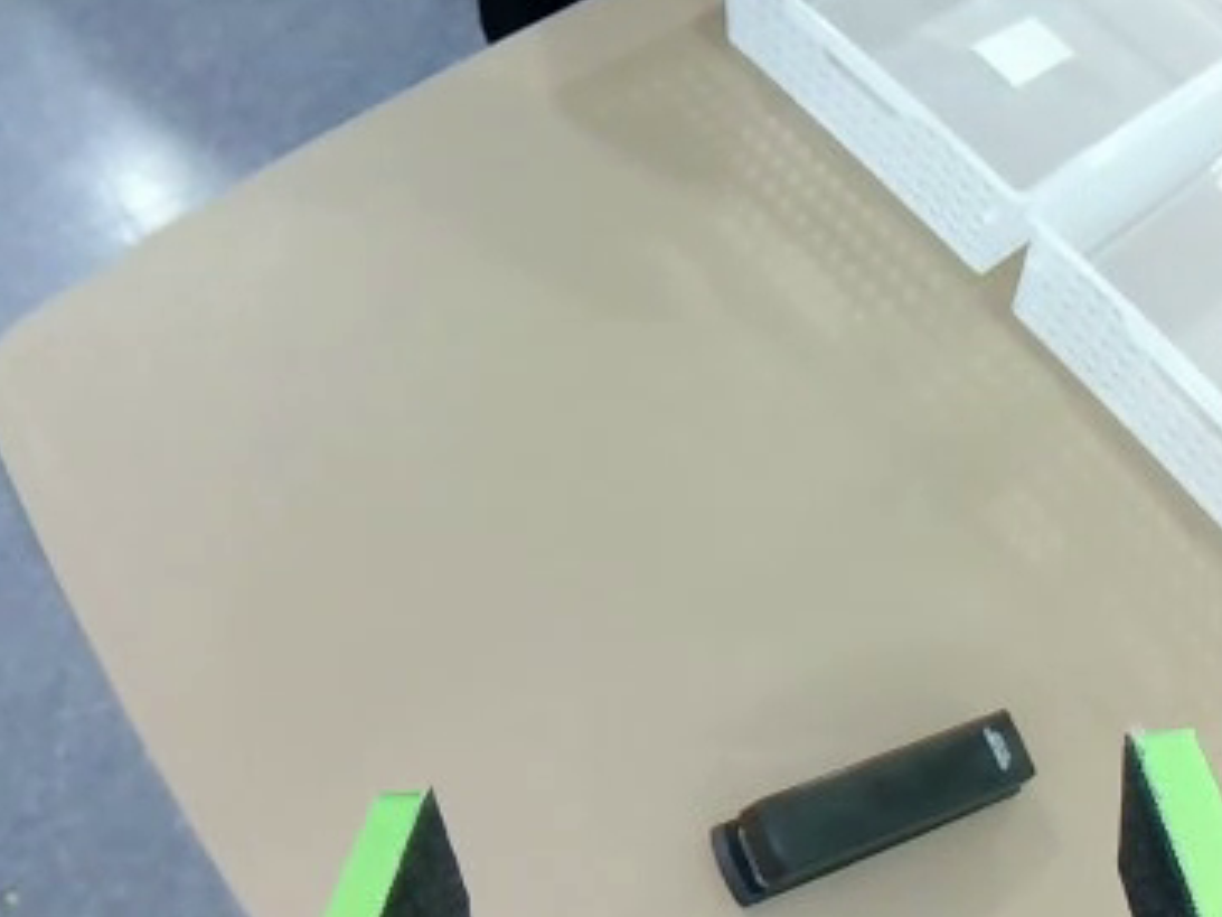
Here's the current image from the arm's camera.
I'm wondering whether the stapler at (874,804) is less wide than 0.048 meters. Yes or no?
Yes.
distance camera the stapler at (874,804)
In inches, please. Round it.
16
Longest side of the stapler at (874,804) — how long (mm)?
120
